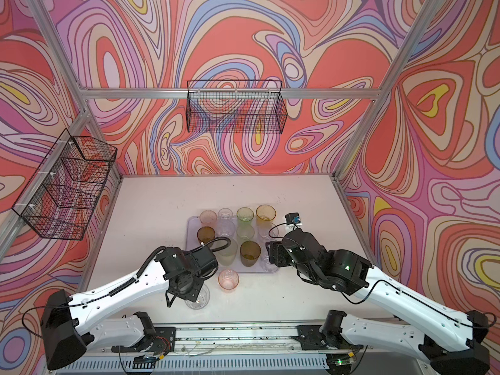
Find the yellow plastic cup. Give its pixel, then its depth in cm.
(265, 214), 102.4 cm
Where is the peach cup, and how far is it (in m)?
(208, 217), 0.992 m
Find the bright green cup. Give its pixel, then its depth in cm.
(245, 215), 103.1 cm
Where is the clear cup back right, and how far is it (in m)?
(264, 227), 0.992 m
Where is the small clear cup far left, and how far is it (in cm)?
(225, 215), 104.6 cm
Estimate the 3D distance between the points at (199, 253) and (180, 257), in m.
0.080
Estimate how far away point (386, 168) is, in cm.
90.4
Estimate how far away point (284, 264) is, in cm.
63.1
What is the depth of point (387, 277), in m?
0.463
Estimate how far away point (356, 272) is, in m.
0.469
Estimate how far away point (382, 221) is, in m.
0.928
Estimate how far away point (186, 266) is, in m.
0.530
